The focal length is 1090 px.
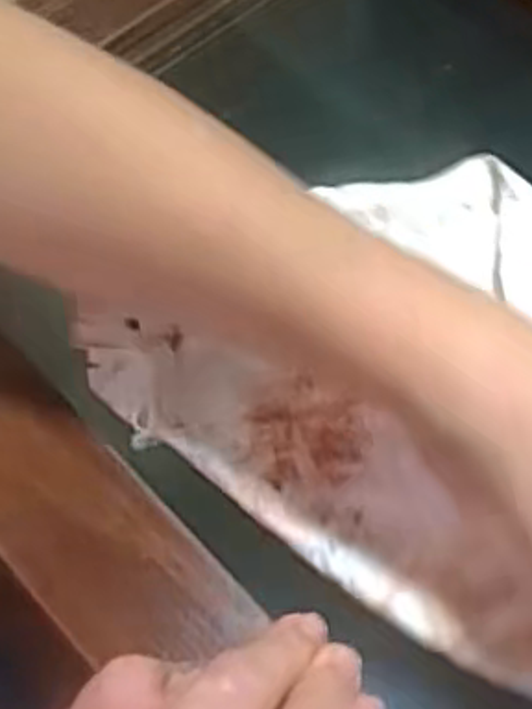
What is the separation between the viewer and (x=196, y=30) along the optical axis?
0.472 m

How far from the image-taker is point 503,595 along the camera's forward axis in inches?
12.67

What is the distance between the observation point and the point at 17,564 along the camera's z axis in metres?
0.350

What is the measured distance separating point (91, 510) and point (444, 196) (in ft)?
0.549

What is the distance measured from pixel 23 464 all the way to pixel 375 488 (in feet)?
0.367

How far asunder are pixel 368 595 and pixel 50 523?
100 mm

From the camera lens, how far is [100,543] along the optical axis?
348 mm

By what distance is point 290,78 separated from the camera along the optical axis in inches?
19.56

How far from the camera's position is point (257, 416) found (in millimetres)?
361

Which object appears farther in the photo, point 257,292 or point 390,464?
point 390,464

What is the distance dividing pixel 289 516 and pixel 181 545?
3.3 cm

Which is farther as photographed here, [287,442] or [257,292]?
[287,442]

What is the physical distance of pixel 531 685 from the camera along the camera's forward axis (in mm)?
317

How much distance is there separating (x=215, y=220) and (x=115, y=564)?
11.9cm

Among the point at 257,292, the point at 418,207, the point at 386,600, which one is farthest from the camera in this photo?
the point at 418,207

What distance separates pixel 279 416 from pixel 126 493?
2.12 inches

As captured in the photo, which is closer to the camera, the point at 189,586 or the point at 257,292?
the point at 257,292

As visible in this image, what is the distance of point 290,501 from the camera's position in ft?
1.147

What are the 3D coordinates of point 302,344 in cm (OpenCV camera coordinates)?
(1.0, -0.3, 29.9)

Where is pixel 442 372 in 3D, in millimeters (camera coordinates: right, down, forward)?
(46, 5, 282)

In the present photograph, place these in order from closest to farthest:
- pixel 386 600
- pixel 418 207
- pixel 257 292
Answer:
pixel 257 292
pixel 386 600
pixel 418 207

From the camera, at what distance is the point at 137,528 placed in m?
0.347

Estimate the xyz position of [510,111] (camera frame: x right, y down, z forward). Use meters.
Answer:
(0.108, -0.106, 0.463)
